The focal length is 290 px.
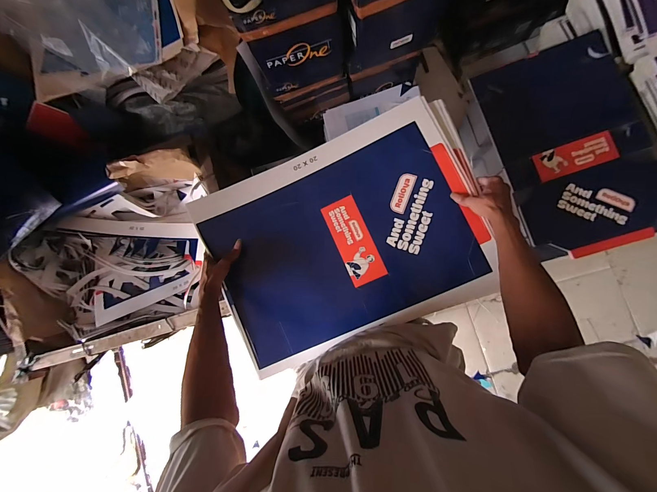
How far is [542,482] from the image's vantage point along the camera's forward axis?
192 millimetres

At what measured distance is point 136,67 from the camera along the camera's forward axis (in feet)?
2.357

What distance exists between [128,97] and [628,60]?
56.99 inches

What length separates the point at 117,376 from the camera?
5.174ft

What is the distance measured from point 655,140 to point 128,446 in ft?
8.284

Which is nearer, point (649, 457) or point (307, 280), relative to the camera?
point (649, 457)

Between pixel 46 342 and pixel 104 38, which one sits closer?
pixel 104 38

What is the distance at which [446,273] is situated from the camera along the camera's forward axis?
2.060 ft

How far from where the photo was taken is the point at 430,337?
51.4 cm

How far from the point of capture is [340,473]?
0.740 feet

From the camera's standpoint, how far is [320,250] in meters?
0.686

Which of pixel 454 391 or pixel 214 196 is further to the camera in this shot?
pixel 214 196

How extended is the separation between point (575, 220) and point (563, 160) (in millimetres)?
171

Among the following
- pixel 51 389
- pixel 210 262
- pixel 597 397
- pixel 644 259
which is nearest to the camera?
pixel 597 397

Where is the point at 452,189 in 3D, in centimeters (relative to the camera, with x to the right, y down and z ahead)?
(26.8, -12.2, 62.6)

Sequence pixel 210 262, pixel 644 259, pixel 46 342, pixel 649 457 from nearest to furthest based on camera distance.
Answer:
pixel 649 457, pixel 210 262, pixel 46 342, pixel 644 259

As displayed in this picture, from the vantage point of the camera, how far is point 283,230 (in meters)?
0.697

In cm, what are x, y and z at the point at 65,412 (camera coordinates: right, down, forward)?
(-154.2, 97.7, 169.5)

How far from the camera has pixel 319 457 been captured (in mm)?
248

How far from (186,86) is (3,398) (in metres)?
1.816

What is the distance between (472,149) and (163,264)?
1190 mm

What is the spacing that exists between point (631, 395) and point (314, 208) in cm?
57.1

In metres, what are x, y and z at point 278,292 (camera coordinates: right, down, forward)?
(-0.121, 0.113, 0.693)
